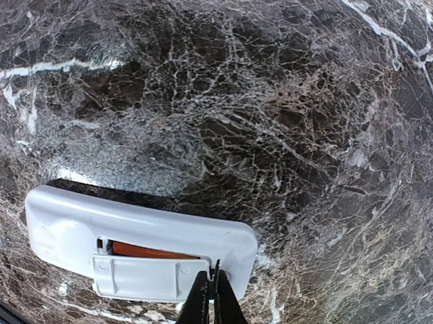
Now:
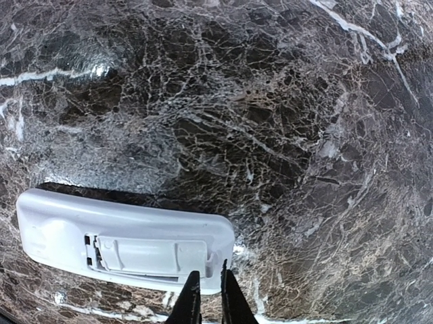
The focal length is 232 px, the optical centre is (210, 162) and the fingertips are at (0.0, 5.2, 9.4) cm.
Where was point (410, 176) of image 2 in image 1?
[431, 189]
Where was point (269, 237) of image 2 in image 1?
[292, 246]
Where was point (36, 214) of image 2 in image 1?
[46, 213]
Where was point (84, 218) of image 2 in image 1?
[97, 220]
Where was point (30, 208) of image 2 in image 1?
[39, 207]
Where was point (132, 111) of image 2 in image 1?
[156, 107]
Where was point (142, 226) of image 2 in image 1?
[160, 232]
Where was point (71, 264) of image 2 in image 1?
[81, 267]
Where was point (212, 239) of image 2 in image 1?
[233, 247]
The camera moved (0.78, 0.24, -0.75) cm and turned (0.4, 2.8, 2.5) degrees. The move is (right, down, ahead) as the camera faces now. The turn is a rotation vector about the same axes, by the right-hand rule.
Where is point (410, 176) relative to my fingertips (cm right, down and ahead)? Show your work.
In image 1: (431, 189)
Lens distortion: too large to triangulate
Depth ≈ 13.3 cm
Right of the camera ≈ 15.5 cm
Down from the camera ≈ 1.1 cm
Offset = (right, down, depth) - fingertips = (15.5, 1.1, 13.3) - (0.0, 5.2, 9.4) = (15.5, -4.1, 3.9) cm
Would closing now pinch that exact spot? no
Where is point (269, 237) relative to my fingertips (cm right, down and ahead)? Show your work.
In image 1: (292, 246)
Lens distortion: too large to triangulate
Depth ≈ 13.2 cm
Right of the camera ≈ 3.6 cm
Down from the camera ≈ 4.5 cm
Offset = (right, down, depth) - fingertips = (3.6, 4.5, 13.2) - (0.0, 5.2, 9.4) = (3.6, -0.7, 3.8) cm
Would closing now pinch that exact spot? no
